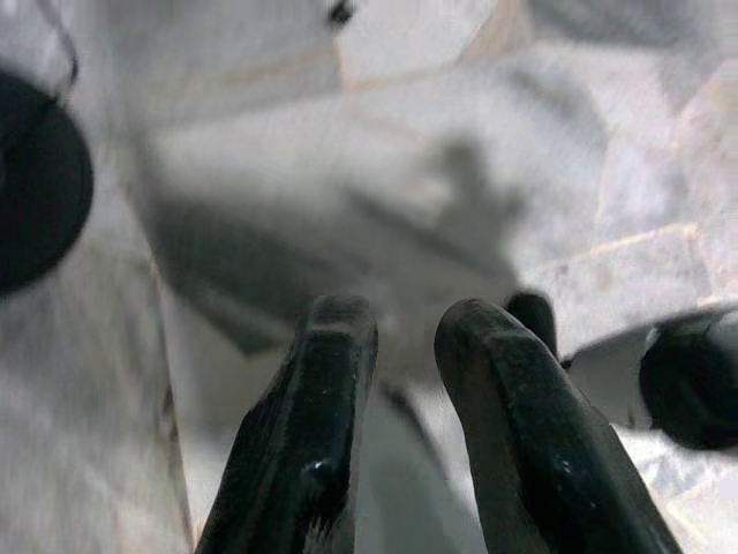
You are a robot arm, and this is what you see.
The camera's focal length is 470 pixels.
### depth from camera for the surface at (114, 392)
Roughly 0.588 m.

### Give the depth of the surface at (204, 59) relative to the camera.
That's 0.618 m.

### Can you tell how far the surface at (113, 191) is from the camera?
0.598 m or so.

### What depth would a depth sensor at the camera report for the surface at (175, 88)?
I'd say 0.613 m.

### More than 0.3 m between the camera and the surface at (61, 281)?
Yes

### Looking at this photo, what's the depth of the surface at (444, 221)?
That's 0.642 m.

